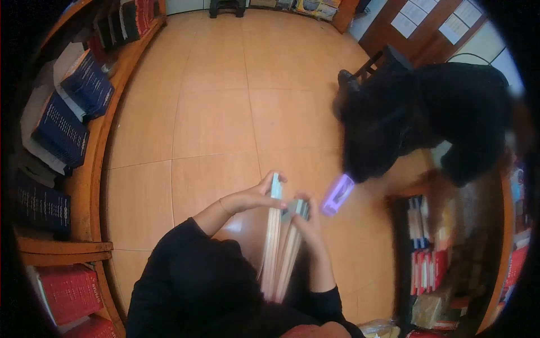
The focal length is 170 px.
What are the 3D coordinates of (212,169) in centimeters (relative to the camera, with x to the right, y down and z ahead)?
(-26.3, -2.2, 72.1)

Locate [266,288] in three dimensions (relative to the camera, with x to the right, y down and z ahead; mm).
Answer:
(-15, 250, 321)

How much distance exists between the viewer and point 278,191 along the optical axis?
394 millimetres

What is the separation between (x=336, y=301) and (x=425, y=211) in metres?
0.668

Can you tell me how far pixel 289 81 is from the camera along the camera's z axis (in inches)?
38.33

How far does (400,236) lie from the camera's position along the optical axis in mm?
746

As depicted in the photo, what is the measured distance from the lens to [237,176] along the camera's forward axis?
2.438 feet

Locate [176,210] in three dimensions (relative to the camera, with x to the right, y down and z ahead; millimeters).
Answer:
(-401, 148, 627)

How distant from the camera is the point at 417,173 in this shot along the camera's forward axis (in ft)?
2.734

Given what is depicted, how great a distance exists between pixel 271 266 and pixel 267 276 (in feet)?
0.084

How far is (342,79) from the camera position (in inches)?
33.87

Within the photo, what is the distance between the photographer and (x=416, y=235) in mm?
631

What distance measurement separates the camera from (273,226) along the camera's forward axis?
0.367 m

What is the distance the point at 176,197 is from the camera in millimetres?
645
